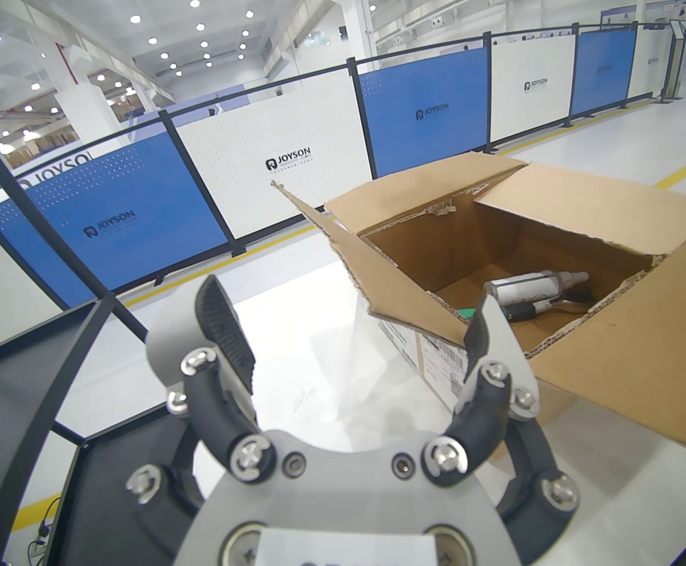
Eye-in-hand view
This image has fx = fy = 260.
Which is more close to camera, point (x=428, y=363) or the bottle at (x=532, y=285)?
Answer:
point (x=428, y=363)
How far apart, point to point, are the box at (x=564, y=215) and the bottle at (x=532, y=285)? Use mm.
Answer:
about 102 mm
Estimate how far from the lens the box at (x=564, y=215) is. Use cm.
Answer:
about 28.1 cm
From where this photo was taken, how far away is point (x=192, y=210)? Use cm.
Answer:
about 215.9 cm
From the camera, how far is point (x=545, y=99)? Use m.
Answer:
about 2.800 m
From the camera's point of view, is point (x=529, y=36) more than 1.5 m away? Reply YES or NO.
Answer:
YES
